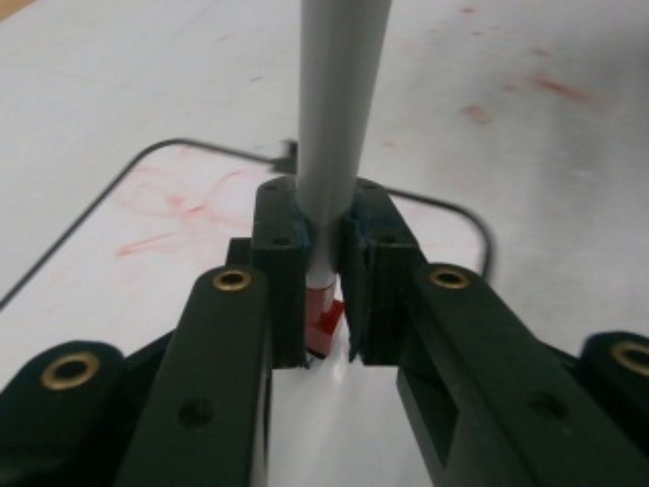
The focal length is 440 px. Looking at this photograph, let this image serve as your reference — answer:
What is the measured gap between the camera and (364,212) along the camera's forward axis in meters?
0.092

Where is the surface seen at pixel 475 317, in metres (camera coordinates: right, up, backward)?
(0.022, -0.011, -0.066)

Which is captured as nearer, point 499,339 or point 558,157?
point 499,339

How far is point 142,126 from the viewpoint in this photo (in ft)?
0.742

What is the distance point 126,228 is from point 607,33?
0.274 meters

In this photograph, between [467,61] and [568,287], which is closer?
[568,287]

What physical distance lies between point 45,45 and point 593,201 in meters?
0.339

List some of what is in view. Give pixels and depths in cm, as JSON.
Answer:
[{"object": "white-barrelled red-tipped marker", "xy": [341, 130], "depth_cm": 7.5}]

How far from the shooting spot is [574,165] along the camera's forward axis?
19.2cm

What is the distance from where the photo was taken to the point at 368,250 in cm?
8.2

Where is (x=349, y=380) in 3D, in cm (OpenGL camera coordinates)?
(0.8, -4.2, -13.6)

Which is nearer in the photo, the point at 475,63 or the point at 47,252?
the point at 47,252

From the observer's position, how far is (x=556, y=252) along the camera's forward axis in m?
0.165

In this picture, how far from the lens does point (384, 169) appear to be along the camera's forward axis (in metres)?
0.196

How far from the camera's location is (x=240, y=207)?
182 millimetres

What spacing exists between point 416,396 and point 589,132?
0.587 ft

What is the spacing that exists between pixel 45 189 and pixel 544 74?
10.05 inches

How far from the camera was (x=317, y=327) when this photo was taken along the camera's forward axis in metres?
0.113
